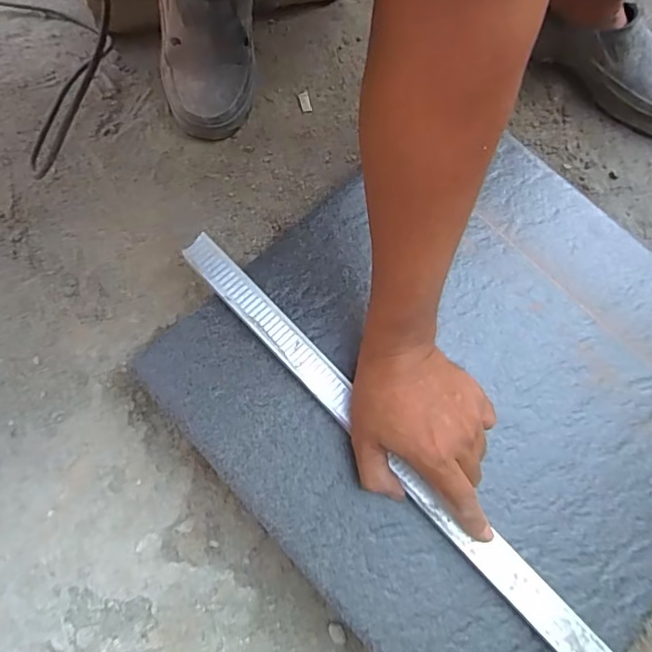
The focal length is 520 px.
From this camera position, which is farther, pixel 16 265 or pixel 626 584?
pixel 16 265

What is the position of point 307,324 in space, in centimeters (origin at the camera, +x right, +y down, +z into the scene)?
(-1.5, -0.5, 43.2)

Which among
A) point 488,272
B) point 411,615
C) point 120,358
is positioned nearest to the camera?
point 411,615

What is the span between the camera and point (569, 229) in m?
0.462

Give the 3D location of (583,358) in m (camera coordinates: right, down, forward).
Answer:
(0.215, 0.023, 0.435)

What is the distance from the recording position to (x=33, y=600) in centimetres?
42.7

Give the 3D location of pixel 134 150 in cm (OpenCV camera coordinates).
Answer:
(-21.2, -19.8, 56.0)

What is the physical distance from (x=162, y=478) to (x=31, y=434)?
0.395ft

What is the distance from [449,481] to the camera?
0.353 meters

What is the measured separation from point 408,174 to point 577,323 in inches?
9.64

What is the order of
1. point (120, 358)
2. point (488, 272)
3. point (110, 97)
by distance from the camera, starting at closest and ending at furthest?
point (488, 272) < point (120, 358) < point (110, 97)

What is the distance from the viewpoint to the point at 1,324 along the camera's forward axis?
19.45 inches

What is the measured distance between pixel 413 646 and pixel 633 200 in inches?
20.16

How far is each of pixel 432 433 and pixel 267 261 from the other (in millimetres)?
202

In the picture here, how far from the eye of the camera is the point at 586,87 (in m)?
0.583

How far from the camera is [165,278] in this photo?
51.9 centimetres

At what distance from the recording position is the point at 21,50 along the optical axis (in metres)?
0.592

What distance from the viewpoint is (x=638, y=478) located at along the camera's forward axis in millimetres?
415

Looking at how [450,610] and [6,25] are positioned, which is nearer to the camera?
[450,610]

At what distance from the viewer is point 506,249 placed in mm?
455

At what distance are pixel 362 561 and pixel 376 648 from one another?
0.055m

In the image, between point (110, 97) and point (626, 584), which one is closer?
point (626, 584)

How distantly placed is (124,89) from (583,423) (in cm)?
58.6
